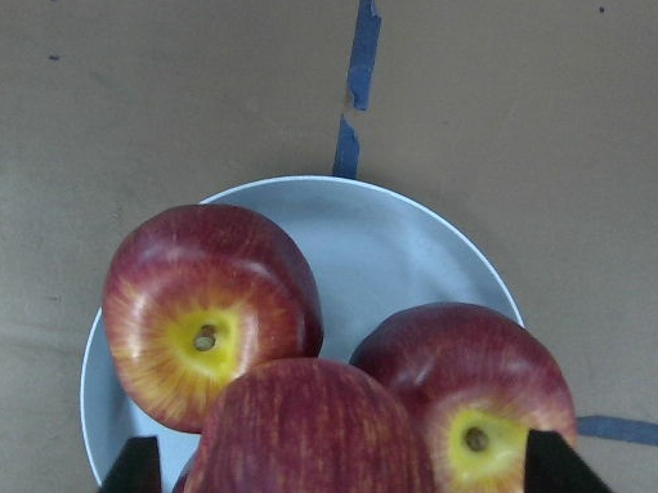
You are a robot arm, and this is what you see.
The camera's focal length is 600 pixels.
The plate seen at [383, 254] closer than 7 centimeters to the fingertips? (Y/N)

N.

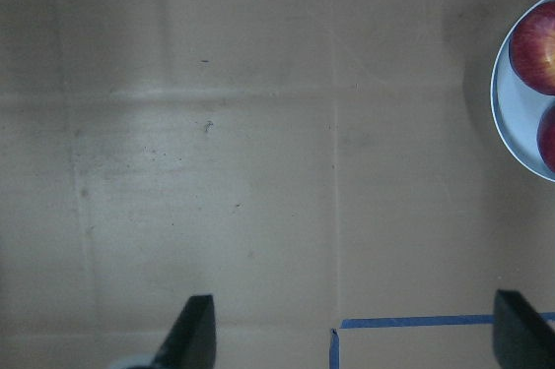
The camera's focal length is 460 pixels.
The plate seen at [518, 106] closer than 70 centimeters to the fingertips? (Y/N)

Y.

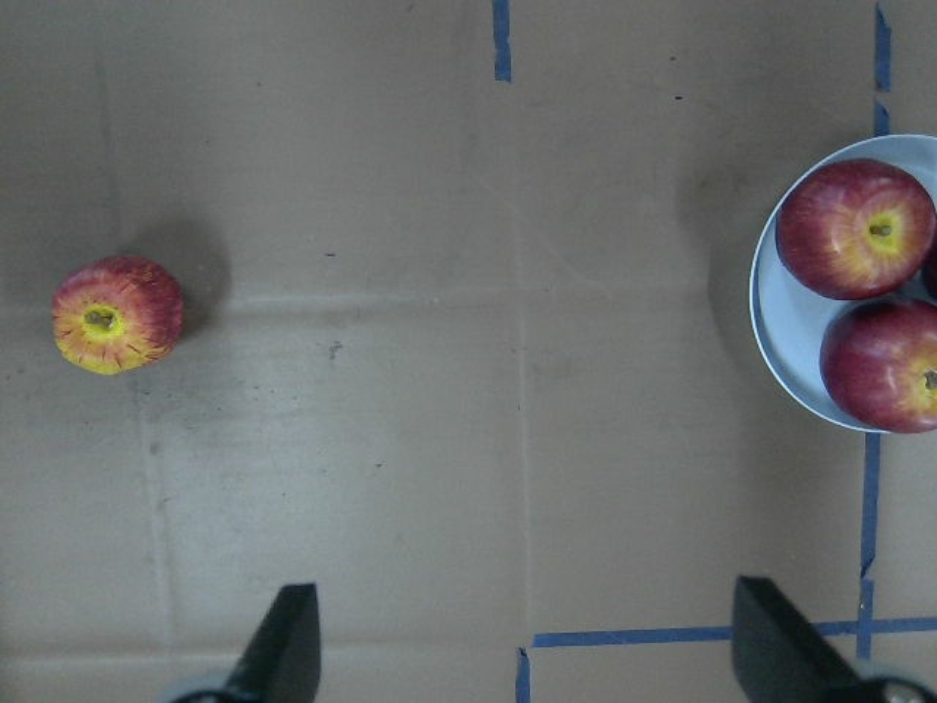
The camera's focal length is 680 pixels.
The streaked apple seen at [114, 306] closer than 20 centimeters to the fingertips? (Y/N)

N.

